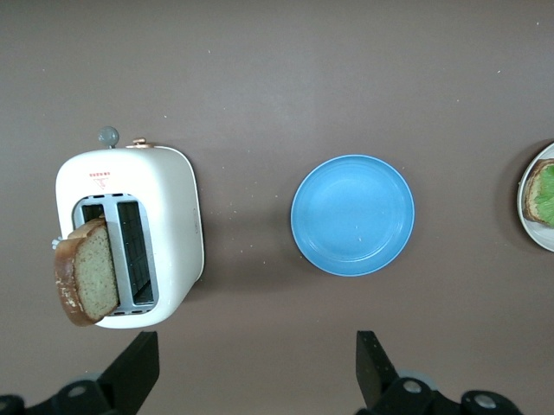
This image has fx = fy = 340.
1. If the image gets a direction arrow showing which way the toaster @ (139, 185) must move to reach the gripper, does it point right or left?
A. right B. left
A
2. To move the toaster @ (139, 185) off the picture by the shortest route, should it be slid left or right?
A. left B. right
A
